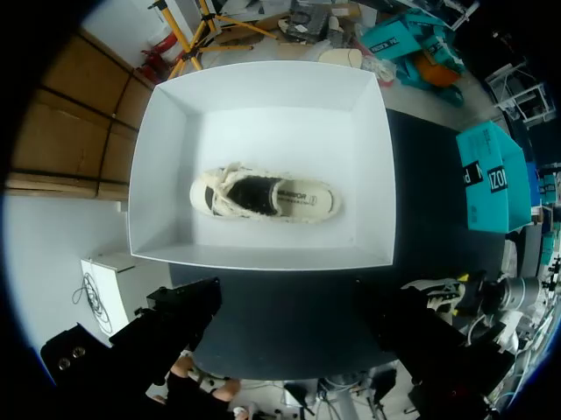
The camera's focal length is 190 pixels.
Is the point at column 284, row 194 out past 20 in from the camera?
No

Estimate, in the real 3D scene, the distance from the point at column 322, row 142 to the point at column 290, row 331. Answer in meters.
Somewhere around 0.403 m.

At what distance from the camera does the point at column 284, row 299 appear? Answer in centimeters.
That's 34.7 cm.

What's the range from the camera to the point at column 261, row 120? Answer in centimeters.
Estimated at 34.4 cm.

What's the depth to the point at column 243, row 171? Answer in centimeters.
It's roughly 27.9 cm from the lens.

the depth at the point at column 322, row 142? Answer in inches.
The camera is 13.5 in from the point at column 322, row 142.

